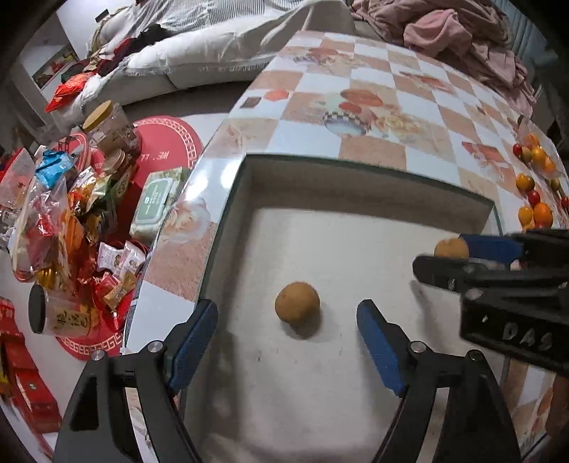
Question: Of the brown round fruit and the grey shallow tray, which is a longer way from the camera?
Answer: grey shallow tray

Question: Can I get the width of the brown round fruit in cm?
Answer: 2.6

